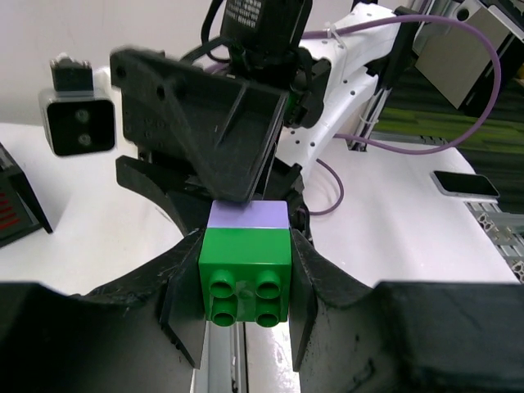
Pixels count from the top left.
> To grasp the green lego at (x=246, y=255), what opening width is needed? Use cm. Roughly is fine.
3 cm.
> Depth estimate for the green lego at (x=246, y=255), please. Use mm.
111 mm.
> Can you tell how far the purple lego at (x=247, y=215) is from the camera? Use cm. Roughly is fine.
13 cm.
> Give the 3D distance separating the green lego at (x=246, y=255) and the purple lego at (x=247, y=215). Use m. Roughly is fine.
0.02 m.
